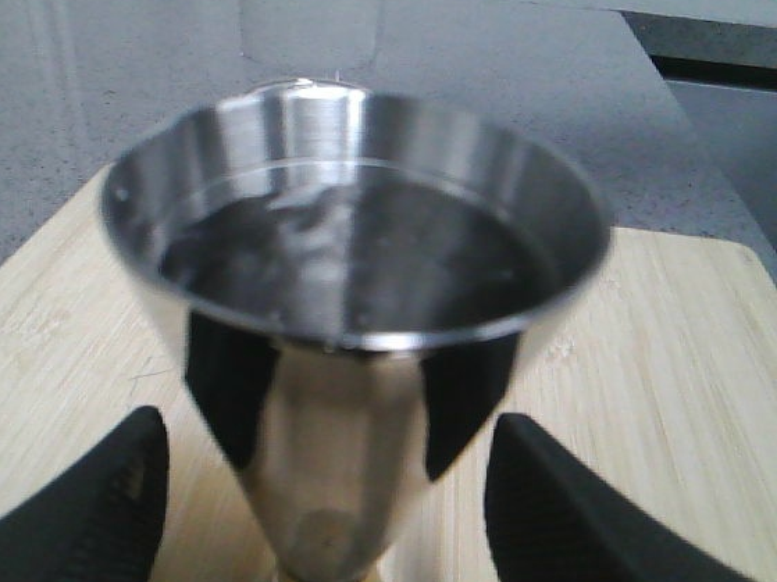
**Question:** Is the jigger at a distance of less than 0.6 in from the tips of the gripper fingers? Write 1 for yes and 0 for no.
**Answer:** 0

